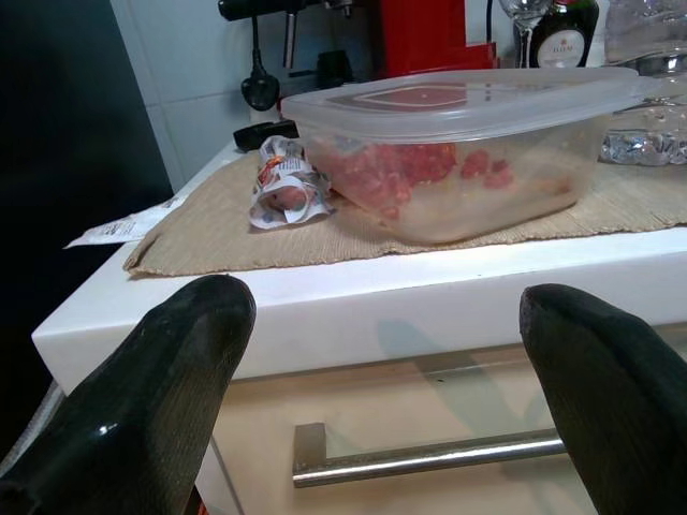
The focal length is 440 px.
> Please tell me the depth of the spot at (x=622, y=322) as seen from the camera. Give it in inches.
2.9 in
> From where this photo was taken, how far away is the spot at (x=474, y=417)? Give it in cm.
21.2 cm
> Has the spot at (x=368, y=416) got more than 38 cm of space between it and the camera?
No
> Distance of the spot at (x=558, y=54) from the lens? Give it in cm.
55.4 cm
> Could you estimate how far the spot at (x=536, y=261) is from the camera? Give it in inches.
6.7 in
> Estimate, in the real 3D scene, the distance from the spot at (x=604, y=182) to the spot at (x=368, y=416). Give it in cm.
17.3 cm
